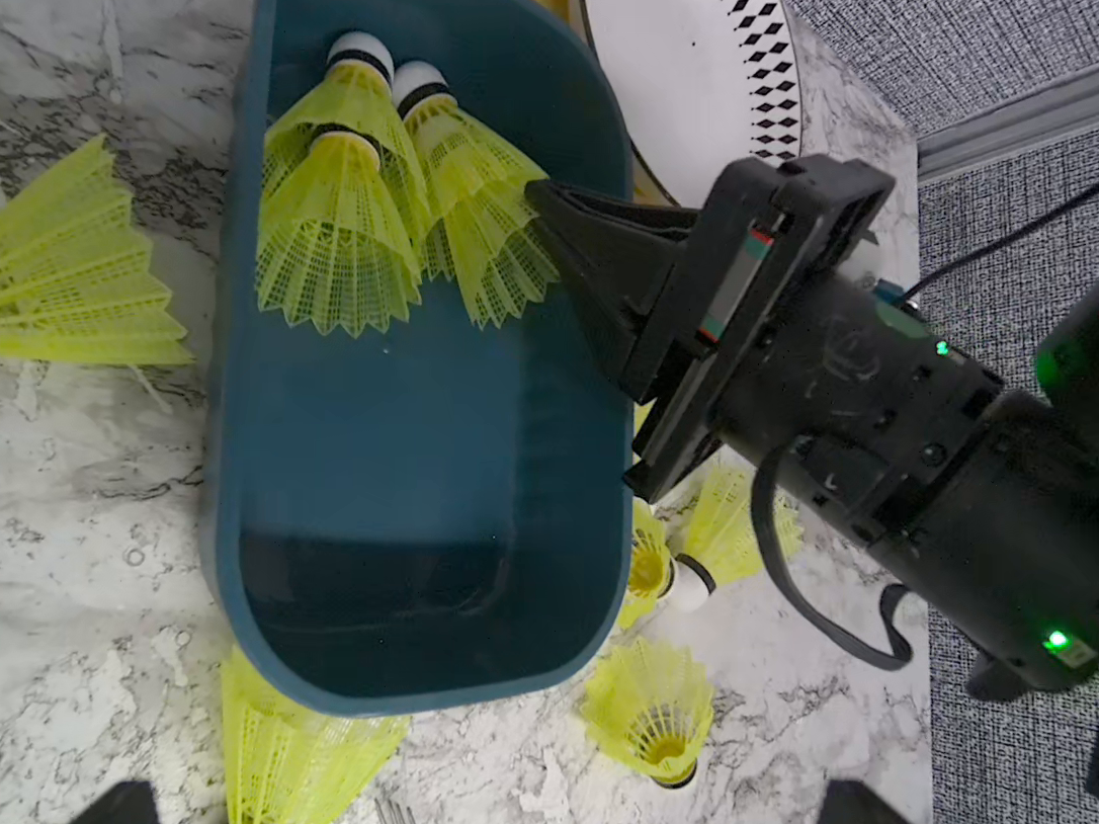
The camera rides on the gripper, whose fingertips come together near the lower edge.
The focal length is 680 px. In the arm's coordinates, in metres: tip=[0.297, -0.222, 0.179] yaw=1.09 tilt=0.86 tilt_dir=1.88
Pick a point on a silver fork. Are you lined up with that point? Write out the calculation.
Silver fork: pixel (397, 823)
Spot straight below the gripper: (152, 637)
Error right in the image ≈ 0.093 m
Error up in the image ≈ -0.078 m
Image right, in the arm's axes = (cos(yaw), sin(yaw)) = (cos(1.09), sin(1.09)) = (0.462, 0.887)
Image up, in the arm's axes = (-sin(yaw), cos(yaw)) = (-0.887, 0.462)
Move = error right × image right + error up × image up = 0.093 × (0.462, 0.887) + (-0.078) × (-0.887, 0.462) = (0.112, 0.046) m
Goal = tip + move = (0.297, -0.222) + (0.112, 0.046) = (0.409, -0.176) m
Distance to move = √(0.112² + 0.046²) = 0.121 m
Lined up (within 0.02 m)? 0.121 ≥ 0.02, so no
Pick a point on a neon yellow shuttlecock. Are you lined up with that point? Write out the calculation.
Neon yellow shuttlecock: pixel (647, 705)
Spot straight below the gripper: (152, 637)
Error right in the image ≈ 0.220 m
Error up in the image ≈ -0.051 m
Image right, in the arm's axes = (cos(yaw), sin(yaw)) = (cos(1.09), sin(1.09)) = (0.462, 0.887)
Image up, in the arm's axes = (-sin(yaw), cos(yaw)) = (-0.887, 0.462)
Move = error right × image right + error up × image up = 0.220 × (0.462, 0.887) + (-0.051) × (-0.887, 0.462) = (0.147, 0.172) m
Goal = tip + move = (0.297, -0.222) + (0.147, 0.172) = (0.444, -0.050) m
Distance to move = √(0.147² + 0.172²) = 0.226 m
Lined up (within 0.02 m)? 0.226 ≥ 0.02, so no
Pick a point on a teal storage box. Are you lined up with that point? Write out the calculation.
Teal storage box: pixel (417, 498)
Spot straight below the gripper: (152, 637)
Error right in the image ≈ 0.099 m
Error up in the image ≈ 0.043 m
Image right, in the arm's axes = (cos(yaw), sin(yaw)) = (cos(1.09), sin(1.09)) = (0.462, 0.887)
Image up, in the arm's axes = (-sin(yaw), cos(yaw)) = (-0.887, 0.462)
Move = error right × image right + error up × image up = 0.099 × (0.462, 0.887) + 0.043 × (-0.887, 0.462) = (0.008, 0.108) m
Goal = tip + move = (0.297, -0.222) + (0.008, 0.108) = (0.305, -0.114) m
Distance to move = √(0.008² + 0.108²) = 0.108 m
Lined up (within 0.02 m)? 0.108 ≥ 0.02, so no
